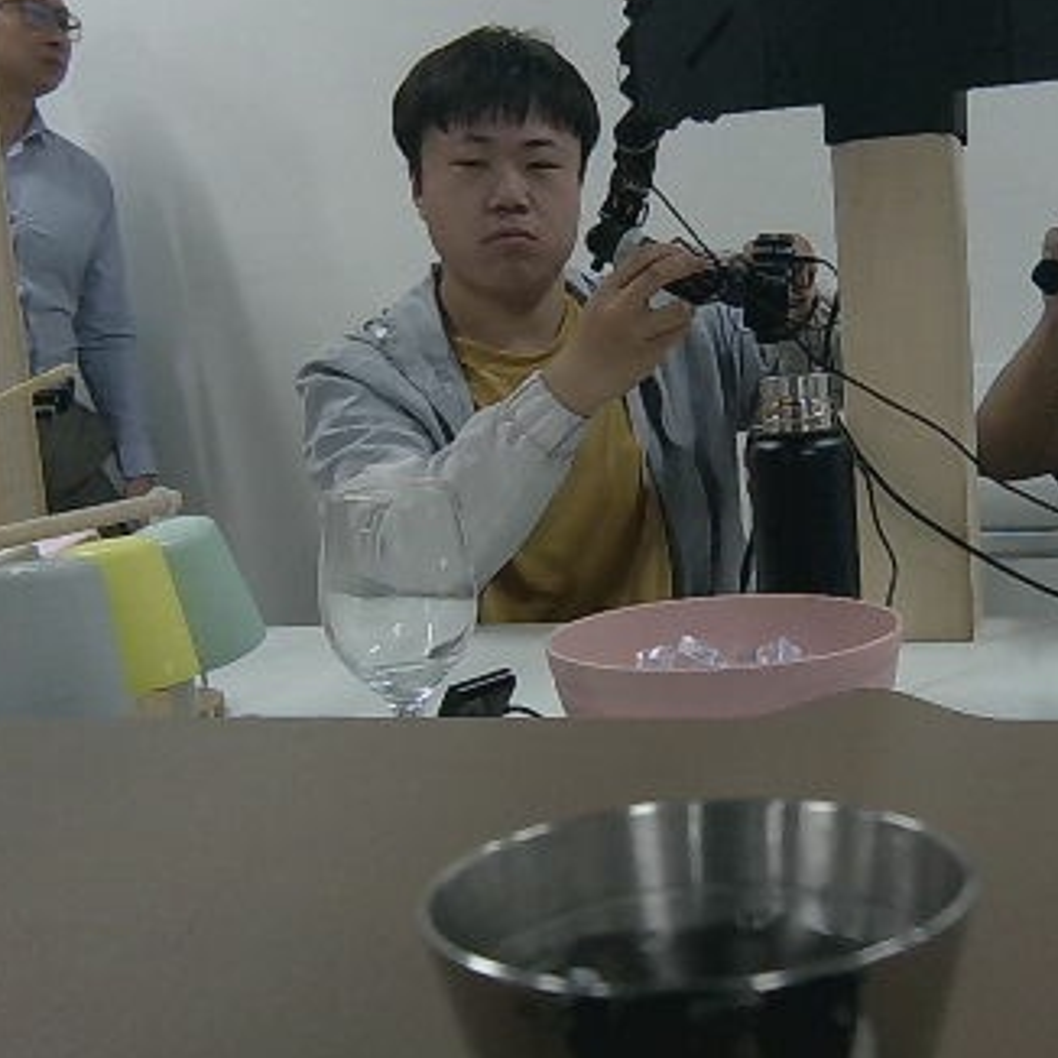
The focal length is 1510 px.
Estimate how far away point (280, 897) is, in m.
0.45
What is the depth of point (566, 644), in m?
0.84
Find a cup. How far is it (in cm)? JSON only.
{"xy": [696, 988], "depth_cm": 16.8}
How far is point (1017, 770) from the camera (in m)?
0.52
